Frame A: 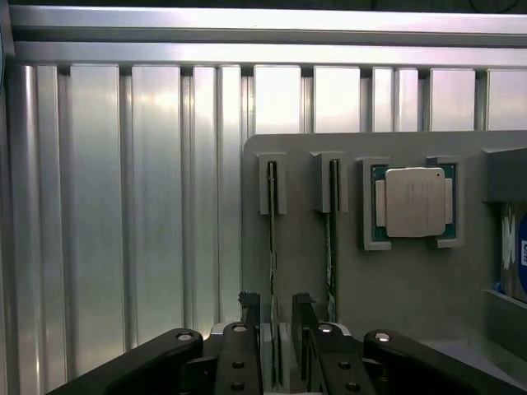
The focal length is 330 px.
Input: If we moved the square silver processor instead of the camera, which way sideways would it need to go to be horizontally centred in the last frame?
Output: left
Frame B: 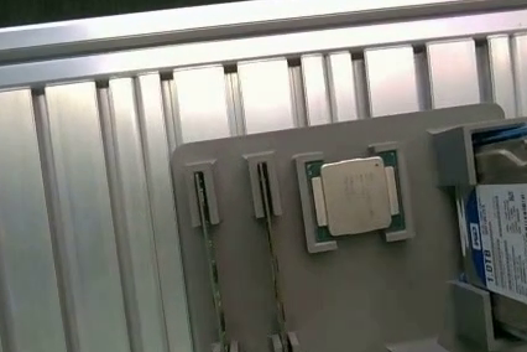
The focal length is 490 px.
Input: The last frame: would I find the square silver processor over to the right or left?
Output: right
